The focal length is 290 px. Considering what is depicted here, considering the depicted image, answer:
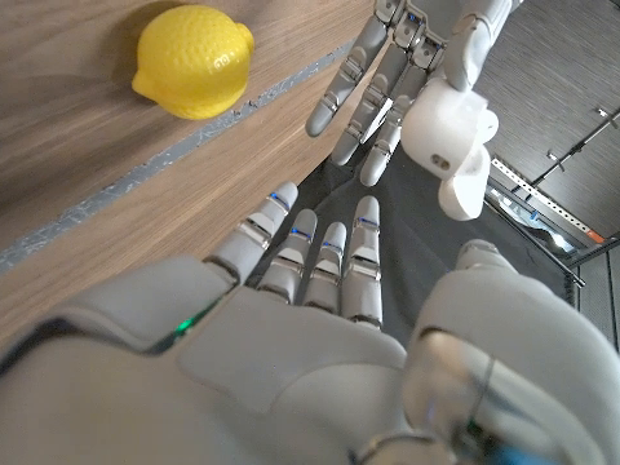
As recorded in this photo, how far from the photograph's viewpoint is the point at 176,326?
6.8 centimetres

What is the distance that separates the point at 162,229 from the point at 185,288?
0.286 m

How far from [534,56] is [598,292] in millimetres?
1311

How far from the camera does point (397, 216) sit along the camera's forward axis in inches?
29.18

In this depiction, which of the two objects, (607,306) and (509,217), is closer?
(509,217)

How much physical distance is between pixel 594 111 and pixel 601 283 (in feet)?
3.056

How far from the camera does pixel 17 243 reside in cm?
21.2

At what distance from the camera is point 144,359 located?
0.196ft

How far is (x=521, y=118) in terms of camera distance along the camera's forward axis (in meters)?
1.550

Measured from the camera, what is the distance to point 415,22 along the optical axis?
0.699 feet

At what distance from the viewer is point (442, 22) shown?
206mm

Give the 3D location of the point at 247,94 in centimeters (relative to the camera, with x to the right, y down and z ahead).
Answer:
(-6.5, -13.6, 32.3)

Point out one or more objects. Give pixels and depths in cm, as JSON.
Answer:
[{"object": "yellow lemon", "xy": [194, 58], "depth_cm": 18.6}]

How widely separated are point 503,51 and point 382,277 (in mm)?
1536

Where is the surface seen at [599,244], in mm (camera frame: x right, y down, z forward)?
(1904, 74, 1665)

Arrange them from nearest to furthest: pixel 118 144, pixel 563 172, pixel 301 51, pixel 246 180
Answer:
pixel 118 144 < pixel 301 51 < pixel 246 180 < pixel 563 172

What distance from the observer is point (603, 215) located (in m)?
1.577

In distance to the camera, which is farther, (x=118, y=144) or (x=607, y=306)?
(x=607, y=306)
